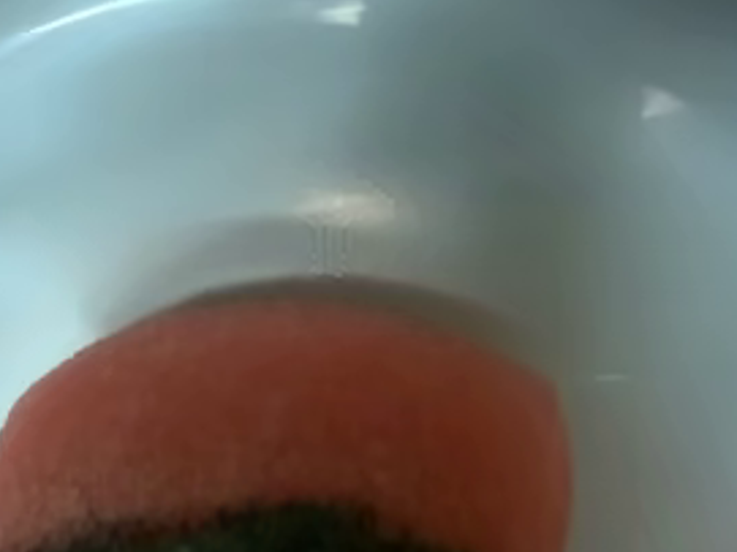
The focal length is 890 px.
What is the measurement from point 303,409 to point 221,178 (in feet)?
0.087

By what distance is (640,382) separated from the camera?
0.308 ft

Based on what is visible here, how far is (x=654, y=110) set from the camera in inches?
3.54

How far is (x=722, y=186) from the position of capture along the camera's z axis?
9.0cm

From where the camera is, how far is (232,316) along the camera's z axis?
0.316ft

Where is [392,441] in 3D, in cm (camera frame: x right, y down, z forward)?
(0.2, 1.7, 8.9)

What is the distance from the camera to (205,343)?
0.311ft

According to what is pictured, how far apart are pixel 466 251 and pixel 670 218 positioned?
0.066ft

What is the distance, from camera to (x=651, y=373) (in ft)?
0.307

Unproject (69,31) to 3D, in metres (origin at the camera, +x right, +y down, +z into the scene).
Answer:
(-0.032, -0.026, 0.094)

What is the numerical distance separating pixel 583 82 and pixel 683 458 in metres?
0.040

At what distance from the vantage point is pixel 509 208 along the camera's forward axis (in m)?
0.094

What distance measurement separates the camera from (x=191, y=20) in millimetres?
93

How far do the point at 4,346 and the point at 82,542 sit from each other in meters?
0.027
